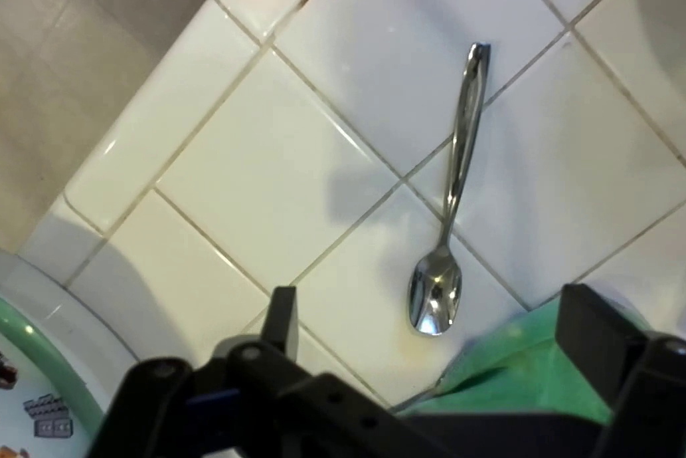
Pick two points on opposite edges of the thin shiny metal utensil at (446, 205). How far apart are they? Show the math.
True span ≈ 16.3 cm
Endpoints: (428, 334), (469, 52)
Span in pixels = √((469 - 428)² + (334 - 52)²) = 285 px
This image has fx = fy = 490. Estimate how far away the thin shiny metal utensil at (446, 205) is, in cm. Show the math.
Depth = focal length · true span / span in pixels = 490 · 16.3 / 285 = 28.0 cm
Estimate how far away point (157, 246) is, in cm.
31.0
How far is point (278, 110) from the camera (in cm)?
27.3
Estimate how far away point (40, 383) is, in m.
0.258
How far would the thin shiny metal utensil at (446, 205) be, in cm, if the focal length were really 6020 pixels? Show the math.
Depth = focal length · true span / span in pixels = 6020 · 16.3 / 285 = 344.3 cm
